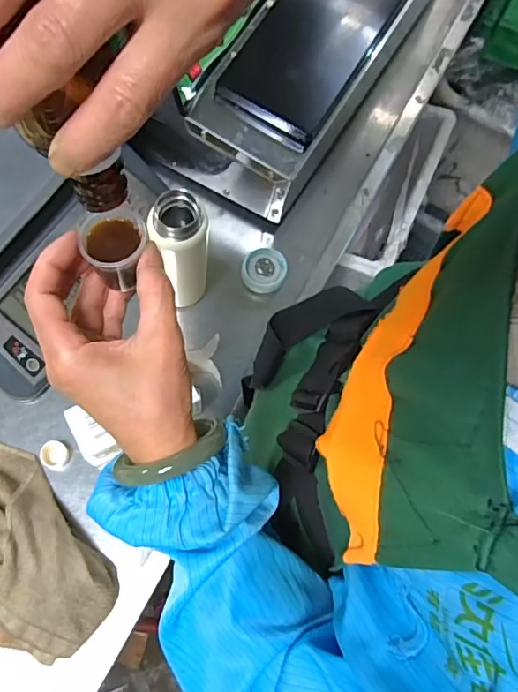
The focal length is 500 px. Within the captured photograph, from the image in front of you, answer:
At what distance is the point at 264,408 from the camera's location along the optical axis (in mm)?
429

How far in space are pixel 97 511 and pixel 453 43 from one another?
808 millimetres

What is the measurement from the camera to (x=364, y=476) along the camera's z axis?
25.4cm

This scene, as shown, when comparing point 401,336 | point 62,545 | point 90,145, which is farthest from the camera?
point 62,545

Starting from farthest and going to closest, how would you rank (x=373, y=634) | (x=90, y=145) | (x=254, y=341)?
(x=254, y=341) → (x=373, y=634) → (x=90, y=145)

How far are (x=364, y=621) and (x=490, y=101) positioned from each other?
1.08m

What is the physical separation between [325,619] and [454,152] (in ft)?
3.54

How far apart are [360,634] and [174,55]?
25.1cm

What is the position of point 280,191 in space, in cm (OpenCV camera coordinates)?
(1.7, -18.4, 66.6)

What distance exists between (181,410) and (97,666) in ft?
1.17

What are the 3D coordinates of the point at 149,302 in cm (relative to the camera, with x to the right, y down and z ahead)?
(-6.2, -2.2, 27.5)

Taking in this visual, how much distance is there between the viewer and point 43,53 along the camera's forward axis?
0.16 meters

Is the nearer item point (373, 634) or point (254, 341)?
point (373, 634)

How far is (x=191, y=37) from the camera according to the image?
0.17 metres

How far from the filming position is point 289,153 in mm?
626

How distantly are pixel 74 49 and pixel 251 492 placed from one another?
216 mm

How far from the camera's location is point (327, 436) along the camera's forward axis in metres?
0.28

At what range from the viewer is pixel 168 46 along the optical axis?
0.17m

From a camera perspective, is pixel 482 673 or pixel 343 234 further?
pixel 343 234

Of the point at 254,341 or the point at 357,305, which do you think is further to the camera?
the point at 254,341

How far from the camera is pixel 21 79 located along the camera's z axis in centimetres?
16.3

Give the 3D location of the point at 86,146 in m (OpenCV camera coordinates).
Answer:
(-0.065, -0.072, 0.186)

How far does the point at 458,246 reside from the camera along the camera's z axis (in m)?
0.29
